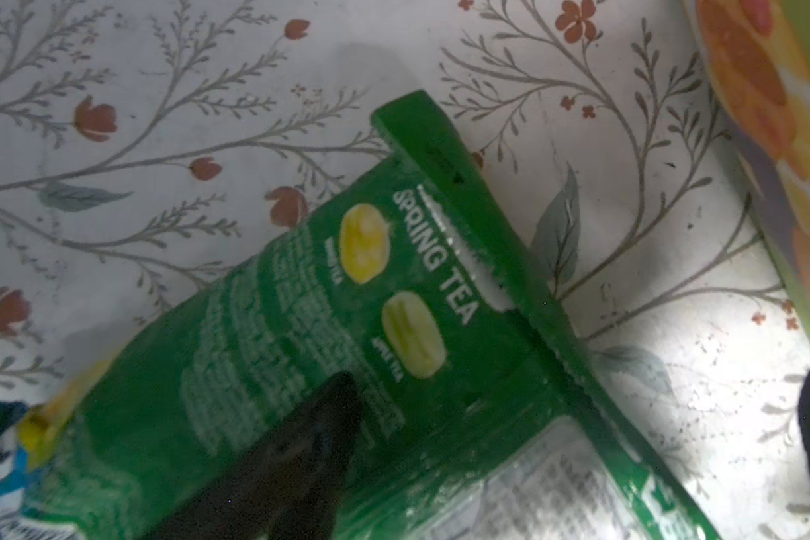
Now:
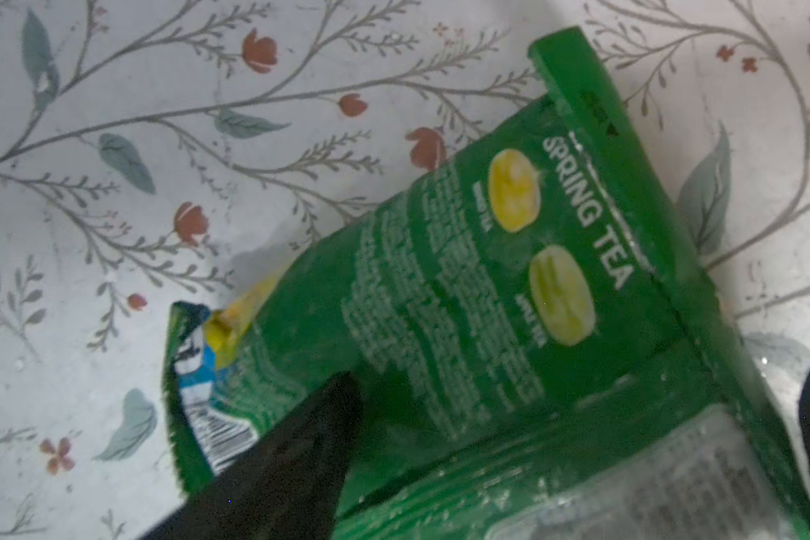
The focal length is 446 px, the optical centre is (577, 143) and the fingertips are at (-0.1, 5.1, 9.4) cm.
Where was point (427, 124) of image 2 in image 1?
[287, 182]
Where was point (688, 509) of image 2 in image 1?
[539, 517]
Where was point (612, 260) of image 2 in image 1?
[458, 299]
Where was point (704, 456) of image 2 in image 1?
[551, 465]
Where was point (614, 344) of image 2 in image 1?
[465, 373]
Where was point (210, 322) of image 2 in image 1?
[27, 419]
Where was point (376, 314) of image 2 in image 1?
[215, 384]
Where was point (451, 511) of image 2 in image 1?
out of view
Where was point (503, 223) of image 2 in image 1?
[353, 275]
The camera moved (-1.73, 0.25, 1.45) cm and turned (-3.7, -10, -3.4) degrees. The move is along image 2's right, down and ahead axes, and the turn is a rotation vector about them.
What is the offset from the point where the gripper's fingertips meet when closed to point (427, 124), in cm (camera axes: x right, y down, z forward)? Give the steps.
Same point in image 1: (287, 182)
Lens distortion: small
With the camera's turn undone = (287, 182) rotated by (3.7, 10, 3.4) degrees = (387, 137)
Disparity in x = 387 − 427 = -40 px
Pixels from centre = 387 − 577 = -190 px
Depth = (focal length × move right − pixels from centre × move ahead) / disparity = (446 × (-1.73) − (-190) × 1.45) / (-40) = (-771.58 − (-275.5)) / (-40) = -496.08 / (-40) = 12.4 cm
Right of the camera = (x − centre x) × depth / focal length = (427 − 577) × 12.4 / 446 = -4.2 cm
Down from the camera = (y − centre y) × depth / focal length = (124 − 143) × 12.4 / 446 = -0.5 cm
Offset = (right, down, depth) − fingertips = (-4.2, -0.5, 12.4) − (-0.1, 5.1, 9.4) = (-4.1, -5.6, 3.0) cm
Between the fingers? no
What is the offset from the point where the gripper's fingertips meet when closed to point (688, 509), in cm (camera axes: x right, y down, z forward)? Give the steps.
Same point in image 1: (539, 517)
Lens distortion: small
With the camera's turn undone = (539, 517) rotated by (3.7, 10, 3.4) degrees = (597, 469)
Disparity in x = 597 − 688 = -91 px
Pixels from centre = 597 − 577 = 20 px
Depth = (focal length × move right − pixels from centre × move ahead) / disparity = (446 × (-1.73) − 20 × 1.45) / (-91) = (-771.58 − 29) / (-91) = -800.58 / (-91) = 8.8 cm
Right of the camera ≈ 2.2 cm
Down from the camera ≈ 6.8 cm
Offset = (right, down, depth) − fingertips = (2.2, 6.8, 8.8) − (-0.1, 5.1, 9.4) = (2.3, 1.7, -0.6) cm
Between the fingers? maybe
